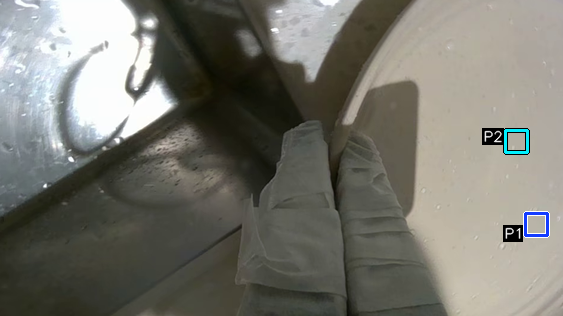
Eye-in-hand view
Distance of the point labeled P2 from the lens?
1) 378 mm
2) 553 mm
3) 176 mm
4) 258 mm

3

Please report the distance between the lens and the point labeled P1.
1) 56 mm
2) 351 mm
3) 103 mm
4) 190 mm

4

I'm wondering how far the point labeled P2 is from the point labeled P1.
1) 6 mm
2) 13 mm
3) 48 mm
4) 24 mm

3

